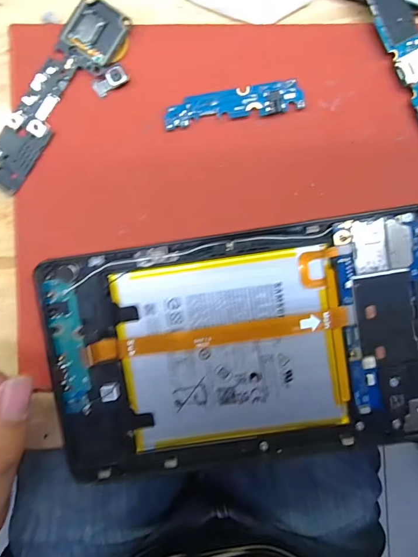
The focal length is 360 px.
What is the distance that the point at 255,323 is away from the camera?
195 millimetres

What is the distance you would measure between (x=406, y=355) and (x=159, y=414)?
0.14 metres

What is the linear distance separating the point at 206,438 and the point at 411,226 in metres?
0.16

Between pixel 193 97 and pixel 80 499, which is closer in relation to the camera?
pixel 193 97

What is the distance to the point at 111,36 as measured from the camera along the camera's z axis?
0.17 meters

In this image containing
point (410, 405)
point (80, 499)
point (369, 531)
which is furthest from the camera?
point (369, 531)

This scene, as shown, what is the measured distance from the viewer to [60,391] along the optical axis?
0.663 feet

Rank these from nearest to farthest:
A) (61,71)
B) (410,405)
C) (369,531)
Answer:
(61,71) < (410,405) < (369,531)

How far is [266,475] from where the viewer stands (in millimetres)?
372

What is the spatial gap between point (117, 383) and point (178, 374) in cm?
3.3

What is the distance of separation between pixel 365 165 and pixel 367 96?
3.6cm

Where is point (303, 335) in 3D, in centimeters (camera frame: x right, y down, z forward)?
(5.0, 2.9, 19.6)

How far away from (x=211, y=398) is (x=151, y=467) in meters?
0.05

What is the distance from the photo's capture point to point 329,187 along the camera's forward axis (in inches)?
7.38

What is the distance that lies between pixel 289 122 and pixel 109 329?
0.475ft

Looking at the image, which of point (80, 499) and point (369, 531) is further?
point (369, 531)

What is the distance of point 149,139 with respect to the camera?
0.18m

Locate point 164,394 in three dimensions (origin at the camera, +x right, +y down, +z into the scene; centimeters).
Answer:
(-2.4, 6.2, 20.3)

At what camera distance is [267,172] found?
184mm

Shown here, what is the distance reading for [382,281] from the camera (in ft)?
0.63

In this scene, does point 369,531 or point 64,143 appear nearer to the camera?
point 64,143

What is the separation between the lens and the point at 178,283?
0.633ft

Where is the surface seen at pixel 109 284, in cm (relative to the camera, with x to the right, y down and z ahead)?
(-5.3, 0.3, 19.2)
